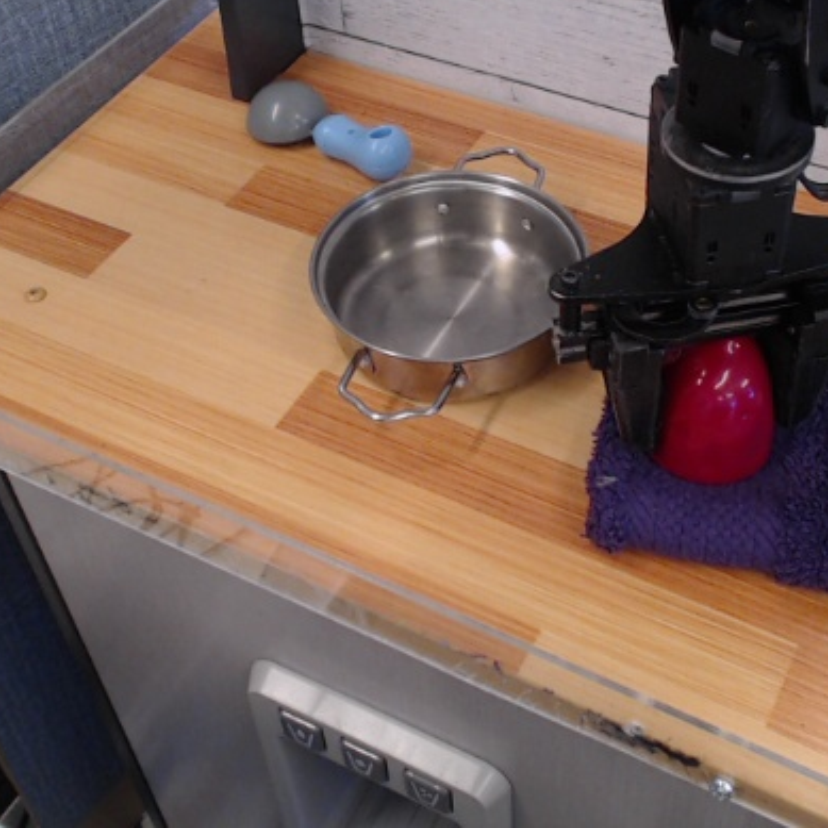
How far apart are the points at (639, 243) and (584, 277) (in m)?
0.02
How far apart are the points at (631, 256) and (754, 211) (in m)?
0.04
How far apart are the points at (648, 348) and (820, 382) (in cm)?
6.1
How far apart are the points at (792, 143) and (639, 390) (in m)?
0.09
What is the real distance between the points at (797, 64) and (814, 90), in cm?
0.9
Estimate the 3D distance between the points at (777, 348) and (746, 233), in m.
0.07
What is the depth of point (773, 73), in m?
0.31
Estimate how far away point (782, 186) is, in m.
0.34
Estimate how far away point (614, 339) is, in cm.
37.1
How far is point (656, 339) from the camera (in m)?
0.38
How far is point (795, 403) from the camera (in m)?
0.40
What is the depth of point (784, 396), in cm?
40.7
